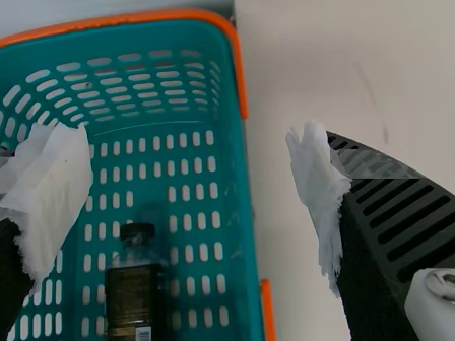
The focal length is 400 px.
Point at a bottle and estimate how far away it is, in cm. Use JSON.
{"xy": [136, 311], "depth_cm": 39.8}
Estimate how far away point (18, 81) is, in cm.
41.9
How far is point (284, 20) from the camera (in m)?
0.42
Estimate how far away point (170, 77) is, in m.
0.46
